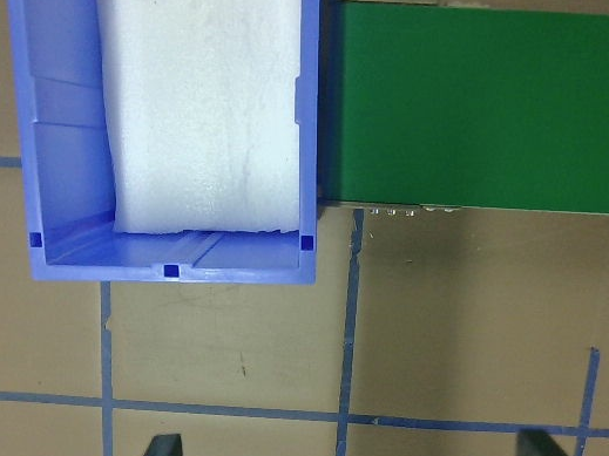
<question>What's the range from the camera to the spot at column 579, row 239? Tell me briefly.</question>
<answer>Approximately 50.8 centimetres.</answer>
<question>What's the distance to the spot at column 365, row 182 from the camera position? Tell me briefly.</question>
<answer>Approximately 43.4 centimetres.</answer>
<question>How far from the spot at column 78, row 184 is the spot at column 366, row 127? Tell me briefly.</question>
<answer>The distance is about 23.0 centimetres.</answer>
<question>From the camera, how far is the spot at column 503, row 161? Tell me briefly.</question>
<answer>Maybe 42.9 centimetres.</answer>
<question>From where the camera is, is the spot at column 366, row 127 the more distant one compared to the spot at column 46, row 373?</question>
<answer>No</answer>
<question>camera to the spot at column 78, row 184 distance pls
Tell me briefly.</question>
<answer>Close to 42.8 centimetres.</answer>
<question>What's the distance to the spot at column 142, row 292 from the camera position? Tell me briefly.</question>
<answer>It's 52.7 centimetres away.</answer>
